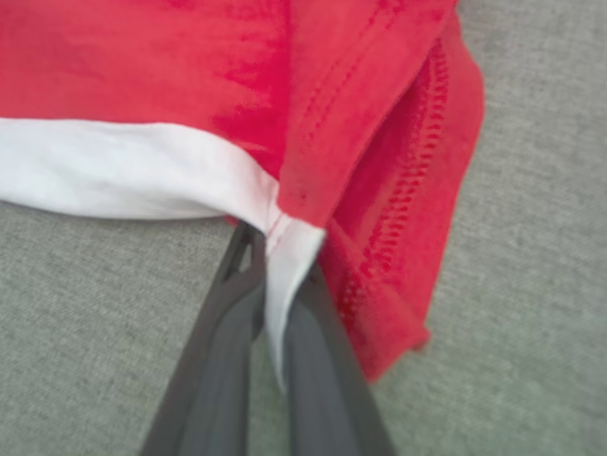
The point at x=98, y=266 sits 0.105 metres from the camera.
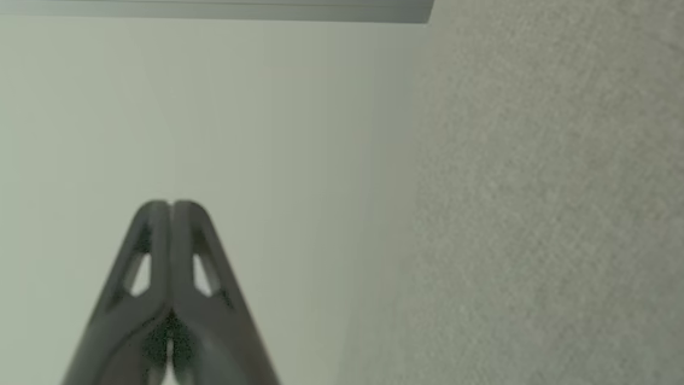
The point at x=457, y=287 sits 0.334 metres from the camera.
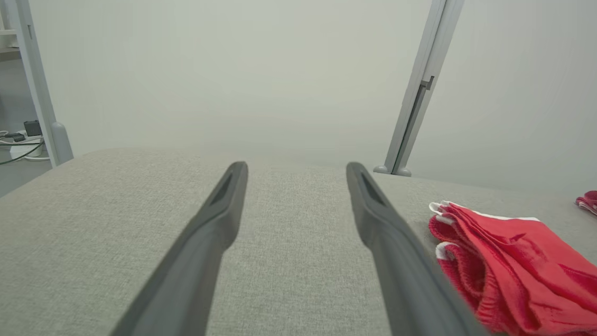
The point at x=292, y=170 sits 0.418 metres from the camera.
